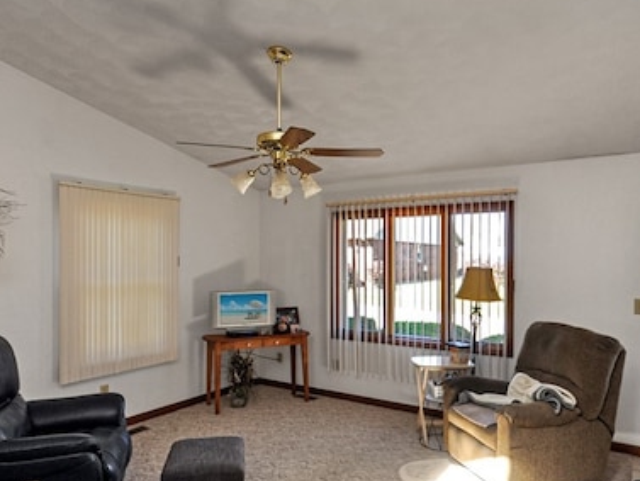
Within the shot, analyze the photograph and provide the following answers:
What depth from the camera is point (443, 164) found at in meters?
4.61

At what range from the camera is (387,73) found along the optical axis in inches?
127

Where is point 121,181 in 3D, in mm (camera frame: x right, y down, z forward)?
(-1797, -534, 4536)

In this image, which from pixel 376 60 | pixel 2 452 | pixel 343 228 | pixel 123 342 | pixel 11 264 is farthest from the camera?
pixel 343 228

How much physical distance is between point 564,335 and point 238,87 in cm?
293

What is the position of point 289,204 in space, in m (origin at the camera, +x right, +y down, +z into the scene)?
(-0.36, -0.41, 5.86)

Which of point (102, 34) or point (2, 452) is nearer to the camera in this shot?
point (2, 452)

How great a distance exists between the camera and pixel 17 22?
3190 mm

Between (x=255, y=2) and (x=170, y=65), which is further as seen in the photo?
(x=170, y=65)

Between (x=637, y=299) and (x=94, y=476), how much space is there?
395 centimetres

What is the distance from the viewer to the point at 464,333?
15.3ft

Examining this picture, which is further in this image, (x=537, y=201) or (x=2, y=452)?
(x=537, y=201)

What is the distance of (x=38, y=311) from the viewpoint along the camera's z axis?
3.90 meters

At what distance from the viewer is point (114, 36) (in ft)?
10.4

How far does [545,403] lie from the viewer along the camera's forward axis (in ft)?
10.8

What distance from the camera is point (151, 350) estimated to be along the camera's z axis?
186 inches

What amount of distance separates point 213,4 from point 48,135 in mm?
2099

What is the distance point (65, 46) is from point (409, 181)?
10.3ft

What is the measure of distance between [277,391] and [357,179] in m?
2.55

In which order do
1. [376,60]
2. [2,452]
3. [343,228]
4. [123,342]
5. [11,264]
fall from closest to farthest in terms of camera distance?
[2,452] < [376,60] < [11,264] < [123,342] < [343,228]

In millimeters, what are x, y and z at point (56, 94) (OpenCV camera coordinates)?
(-2129, -1178, 4068)

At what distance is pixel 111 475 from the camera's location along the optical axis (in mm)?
2691

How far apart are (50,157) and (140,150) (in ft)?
2.80
